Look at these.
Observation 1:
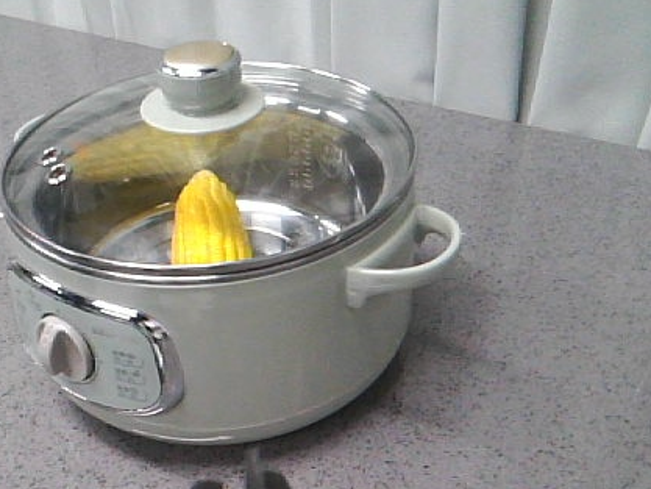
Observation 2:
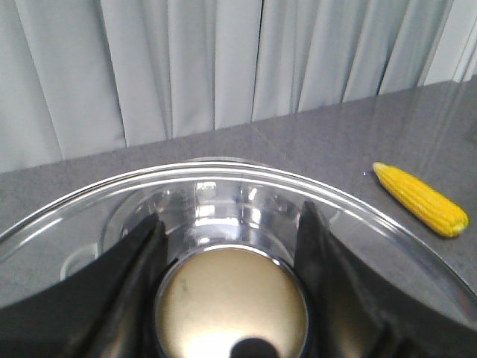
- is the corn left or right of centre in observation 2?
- right
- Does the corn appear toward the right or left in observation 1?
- left
